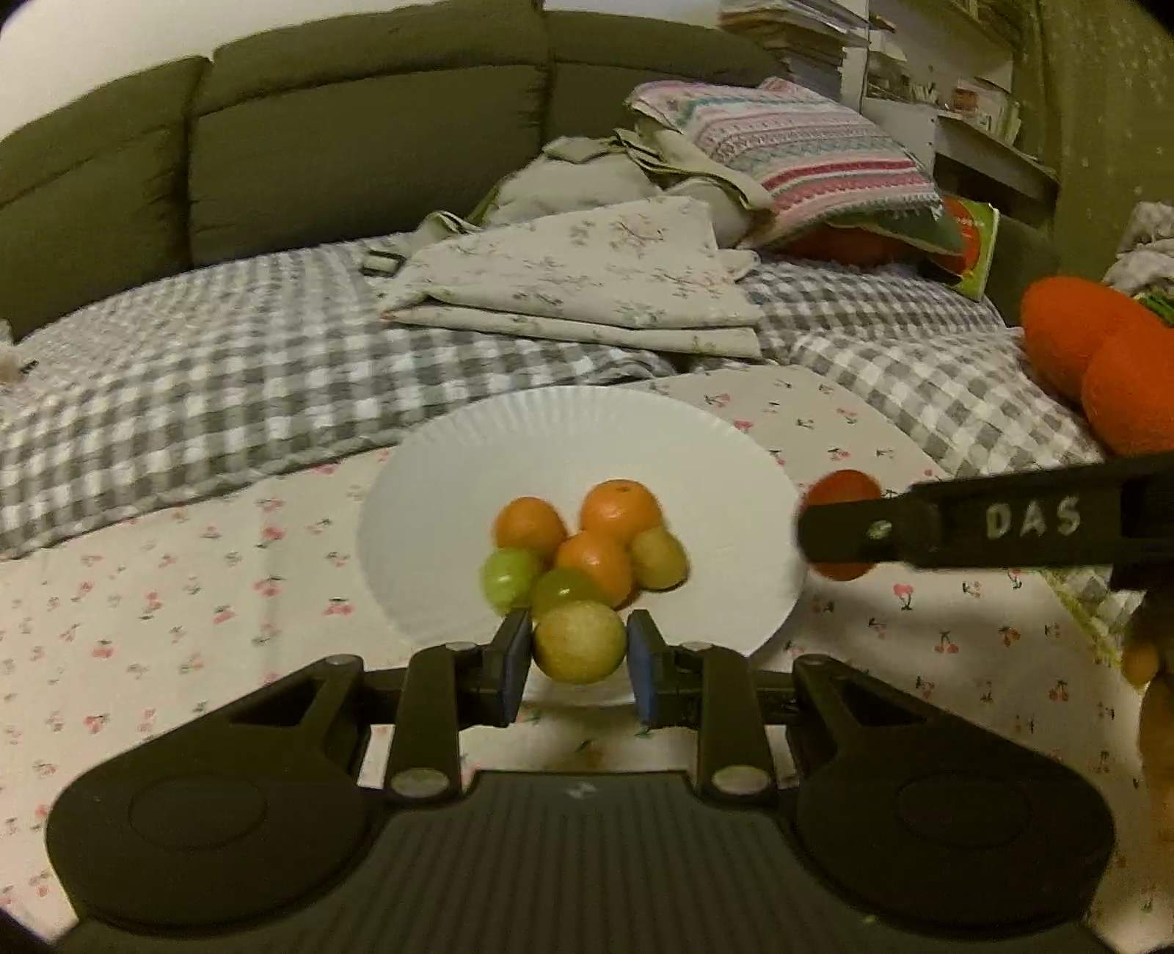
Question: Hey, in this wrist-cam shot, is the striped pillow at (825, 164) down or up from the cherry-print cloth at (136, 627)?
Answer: up

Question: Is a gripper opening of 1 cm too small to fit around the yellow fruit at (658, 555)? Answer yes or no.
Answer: yes

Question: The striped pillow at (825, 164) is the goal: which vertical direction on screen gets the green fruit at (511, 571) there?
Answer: up

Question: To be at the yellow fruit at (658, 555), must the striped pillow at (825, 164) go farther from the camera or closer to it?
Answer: closer

